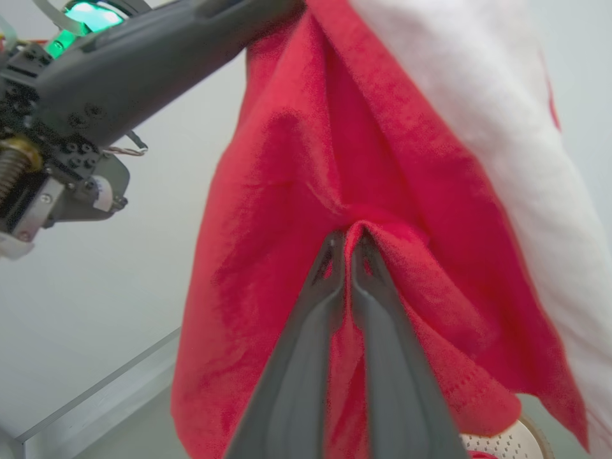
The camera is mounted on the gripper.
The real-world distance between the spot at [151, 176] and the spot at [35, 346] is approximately 38.3 centimetres.
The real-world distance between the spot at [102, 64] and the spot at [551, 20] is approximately 72.9 centimetres.
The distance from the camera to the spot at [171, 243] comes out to 65.9 centimetres.
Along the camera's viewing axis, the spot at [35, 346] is 60.0 centimetres out.
